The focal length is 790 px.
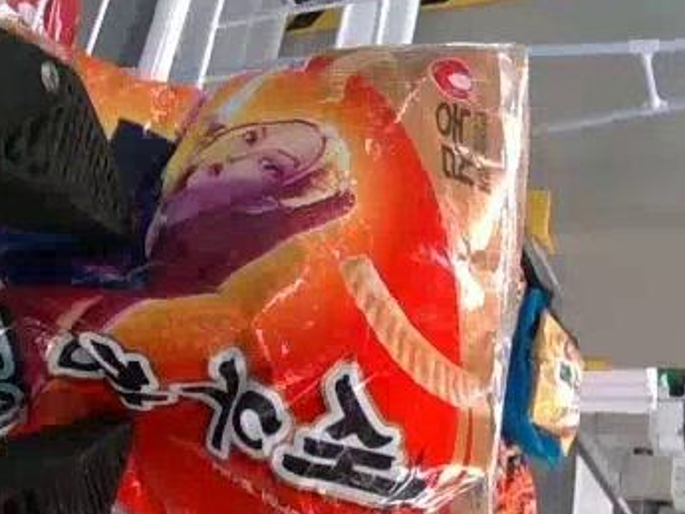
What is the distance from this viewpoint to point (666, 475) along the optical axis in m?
7.107

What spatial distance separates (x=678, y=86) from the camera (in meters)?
1.482

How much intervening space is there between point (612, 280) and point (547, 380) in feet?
1.553

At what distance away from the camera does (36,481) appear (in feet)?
0.470

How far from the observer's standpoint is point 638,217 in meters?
1.433

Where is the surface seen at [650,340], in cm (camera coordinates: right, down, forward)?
(76.2, 20.6, 187.9)

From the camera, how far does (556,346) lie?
50.94 inches

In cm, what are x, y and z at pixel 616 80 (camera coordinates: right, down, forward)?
(55.7, -36.0, 158.7)

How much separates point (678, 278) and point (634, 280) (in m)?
0.088

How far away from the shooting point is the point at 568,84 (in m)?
1.641

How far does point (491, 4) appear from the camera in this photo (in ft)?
6.072

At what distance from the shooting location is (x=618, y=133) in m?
1.518

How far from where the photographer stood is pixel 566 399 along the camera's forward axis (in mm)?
1308

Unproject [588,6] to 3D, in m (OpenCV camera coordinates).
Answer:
(0.537, -0.545, 1.717)
